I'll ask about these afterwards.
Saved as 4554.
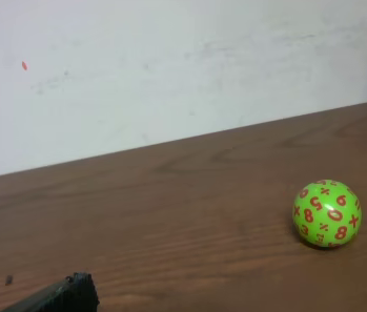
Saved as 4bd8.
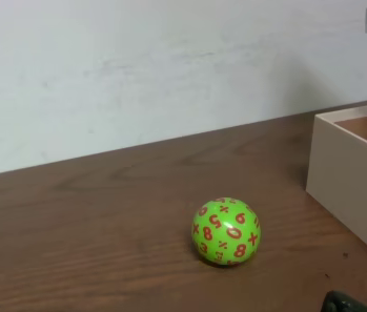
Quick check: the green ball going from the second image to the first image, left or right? right
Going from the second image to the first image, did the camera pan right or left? left
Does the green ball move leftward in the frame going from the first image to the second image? yes
